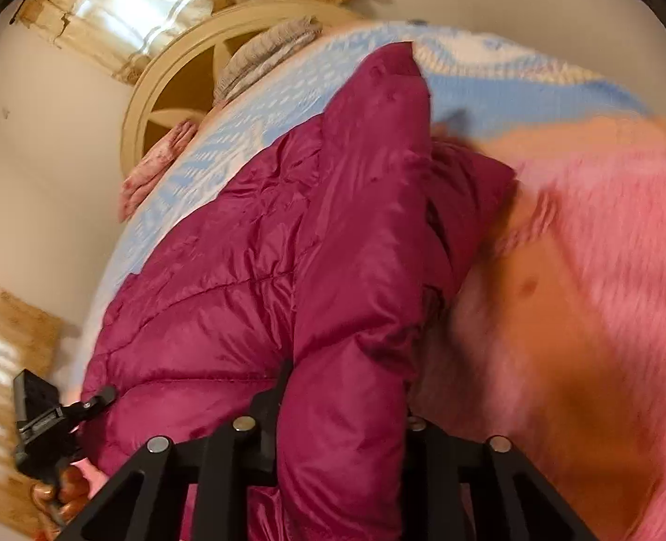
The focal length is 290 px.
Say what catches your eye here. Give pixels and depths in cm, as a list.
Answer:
- pink folded cloth [153, 158]: 106.7 cm
- striped pillow [266, 56]: 99.0 cm
- cream headboard [164, 108]: 128.2 cm

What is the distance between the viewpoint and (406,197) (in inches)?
3.67

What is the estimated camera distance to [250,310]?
0.489 ft

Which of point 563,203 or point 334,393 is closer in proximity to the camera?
point 334,393

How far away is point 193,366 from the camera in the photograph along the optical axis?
149mm

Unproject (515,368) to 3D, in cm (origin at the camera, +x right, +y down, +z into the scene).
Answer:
(7.1, 3.6, 9.1)

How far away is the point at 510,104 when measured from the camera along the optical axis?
0.171 metres

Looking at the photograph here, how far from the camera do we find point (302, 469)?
5.8cm

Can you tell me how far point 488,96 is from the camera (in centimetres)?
18.8

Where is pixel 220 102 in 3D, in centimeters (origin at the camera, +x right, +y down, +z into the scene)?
(-52.6, -81.4, 114.3)

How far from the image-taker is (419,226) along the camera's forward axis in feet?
0.294

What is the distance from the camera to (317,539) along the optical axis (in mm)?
48

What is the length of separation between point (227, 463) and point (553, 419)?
110 millimetres

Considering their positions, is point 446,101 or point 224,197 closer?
point 446,101

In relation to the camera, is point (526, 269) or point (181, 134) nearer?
point (526, 269)

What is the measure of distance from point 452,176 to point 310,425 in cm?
11.5

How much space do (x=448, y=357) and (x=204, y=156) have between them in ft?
2.449

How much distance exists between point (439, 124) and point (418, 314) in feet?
0.621
